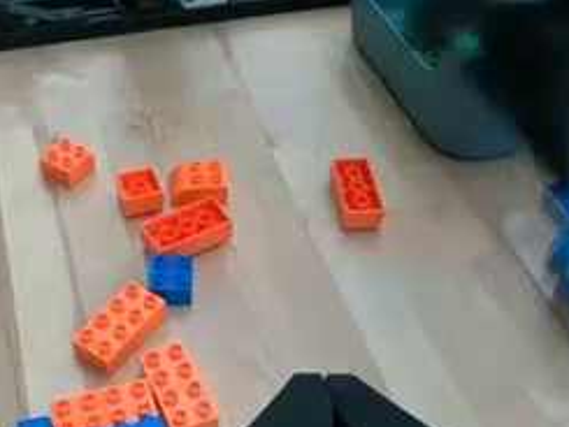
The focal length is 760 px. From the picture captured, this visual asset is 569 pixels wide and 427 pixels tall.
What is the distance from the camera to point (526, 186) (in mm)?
665

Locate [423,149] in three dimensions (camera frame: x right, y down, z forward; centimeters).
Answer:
(12.4, -5.6, 69.0)

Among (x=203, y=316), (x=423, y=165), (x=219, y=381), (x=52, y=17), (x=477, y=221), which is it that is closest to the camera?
(x=219, y=381)

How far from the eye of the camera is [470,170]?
676 mm

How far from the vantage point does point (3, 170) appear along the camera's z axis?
635mm

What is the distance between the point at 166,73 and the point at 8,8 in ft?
0.543

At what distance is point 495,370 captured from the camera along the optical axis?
528 millimetres

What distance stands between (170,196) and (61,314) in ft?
0.451

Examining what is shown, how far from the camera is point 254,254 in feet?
1.926

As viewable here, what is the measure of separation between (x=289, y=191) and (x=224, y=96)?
140 mm

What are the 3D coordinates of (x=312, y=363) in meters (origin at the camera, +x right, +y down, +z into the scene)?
(0.019, 0.104, 0.521)

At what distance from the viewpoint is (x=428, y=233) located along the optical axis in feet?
2.023

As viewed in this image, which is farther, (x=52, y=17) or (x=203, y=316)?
(x=52, y=17)

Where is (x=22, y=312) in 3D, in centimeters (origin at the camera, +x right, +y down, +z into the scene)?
(-18.9, 7.1, 53.3)

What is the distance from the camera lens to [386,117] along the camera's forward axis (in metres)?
0.719

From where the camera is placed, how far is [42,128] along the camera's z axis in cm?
67.5

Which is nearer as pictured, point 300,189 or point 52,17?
point 300,189

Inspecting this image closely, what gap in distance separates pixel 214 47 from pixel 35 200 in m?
0.267

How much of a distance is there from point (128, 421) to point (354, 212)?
0.246 meters

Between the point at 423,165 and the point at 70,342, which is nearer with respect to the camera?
the point at 70,342

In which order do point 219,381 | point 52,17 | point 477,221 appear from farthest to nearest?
1. point 52,17
2. point 477,221
3. point 219,381

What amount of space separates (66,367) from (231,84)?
0.342 meters

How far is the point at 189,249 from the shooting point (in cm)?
57.2
